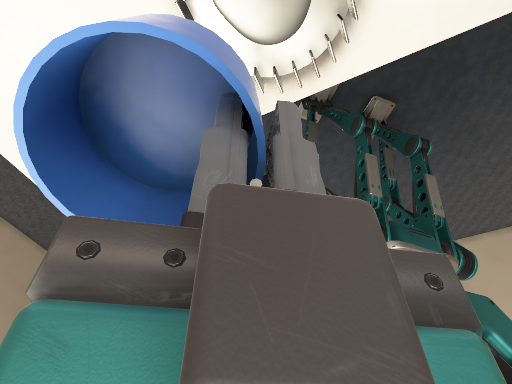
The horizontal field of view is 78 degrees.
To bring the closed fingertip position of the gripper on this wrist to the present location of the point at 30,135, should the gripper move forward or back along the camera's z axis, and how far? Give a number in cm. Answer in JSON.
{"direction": "back", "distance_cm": 3.9}

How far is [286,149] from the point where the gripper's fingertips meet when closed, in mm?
41

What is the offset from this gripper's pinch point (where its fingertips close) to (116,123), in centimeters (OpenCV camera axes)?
(-6.9, 0.0, 0.2)

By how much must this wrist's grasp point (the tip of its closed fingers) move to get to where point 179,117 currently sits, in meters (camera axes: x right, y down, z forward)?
(-0.037, -0.003, 0.002)

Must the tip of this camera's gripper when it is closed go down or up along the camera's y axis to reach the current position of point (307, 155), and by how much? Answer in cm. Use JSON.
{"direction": "down", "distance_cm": 2.0}

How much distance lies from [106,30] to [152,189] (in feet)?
0.30

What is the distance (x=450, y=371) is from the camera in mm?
61

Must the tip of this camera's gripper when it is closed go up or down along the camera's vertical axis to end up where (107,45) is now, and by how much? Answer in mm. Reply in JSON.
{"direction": "up", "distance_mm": 30}

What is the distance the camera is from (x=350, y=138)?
152.8 centimetres

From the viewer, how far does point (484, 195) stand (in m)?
1.75

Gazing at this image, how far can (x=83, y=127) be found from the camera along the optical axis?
156 mm

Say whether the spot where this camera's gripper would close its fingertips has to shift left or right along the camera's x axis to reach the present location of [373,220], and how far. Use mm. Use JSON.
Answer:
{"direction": "right", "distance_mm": 21}

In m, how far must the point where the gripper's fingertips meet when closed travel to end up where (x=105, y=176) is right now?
0.08

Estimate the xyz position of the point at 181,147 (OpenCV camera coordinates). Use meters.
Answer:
(-0.039, -0.023, 0.165)

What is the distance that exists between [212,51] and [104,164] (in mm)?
93

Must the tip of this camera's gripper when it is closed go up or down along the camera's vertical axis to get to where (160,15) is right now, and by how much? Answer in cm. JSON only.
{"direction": "up", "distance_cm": 3.6}

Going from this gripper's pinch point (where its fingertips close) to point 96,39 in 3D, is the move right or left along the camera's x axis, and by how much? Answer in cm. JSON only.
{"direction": "left", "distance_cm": 6.2}

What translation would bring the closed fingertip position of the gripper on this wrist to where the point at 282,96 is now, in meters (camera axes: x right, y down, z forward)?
(0.054, -0.160, 0.491)

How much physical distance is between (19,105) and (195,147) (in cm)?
7.6

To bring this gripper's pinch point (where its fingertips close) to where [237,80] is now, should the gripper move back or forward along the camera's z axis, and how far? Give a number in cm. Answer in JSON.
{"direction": "back", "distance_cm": 4.9}
